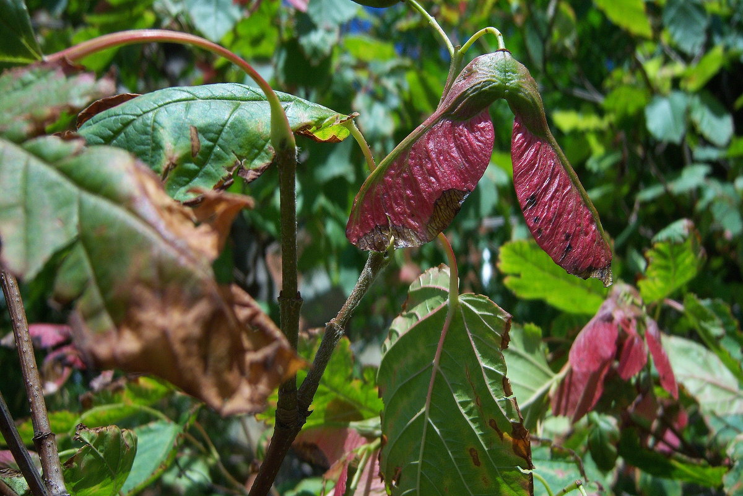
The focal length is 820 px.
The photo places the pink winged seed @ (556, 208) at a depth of 8.9 cm.
